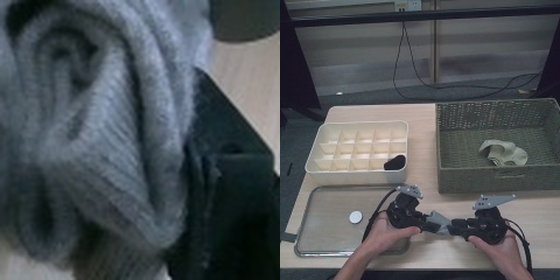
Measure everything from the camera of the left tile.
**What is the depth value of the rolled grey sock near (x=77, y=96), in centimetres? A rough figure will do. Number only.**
9

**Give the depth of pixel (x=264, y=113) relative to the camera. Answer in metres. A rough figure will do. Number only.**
0.18

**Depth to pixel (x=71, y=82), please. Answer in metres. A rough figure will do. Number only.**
0.09

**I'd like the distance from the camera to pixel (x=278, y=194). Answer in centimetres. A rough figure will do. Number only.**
8

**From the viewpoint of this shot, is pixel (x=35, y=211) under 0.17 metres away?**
yes

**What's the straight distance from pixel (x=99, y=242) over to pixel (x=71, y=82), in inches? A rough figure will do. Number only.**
1

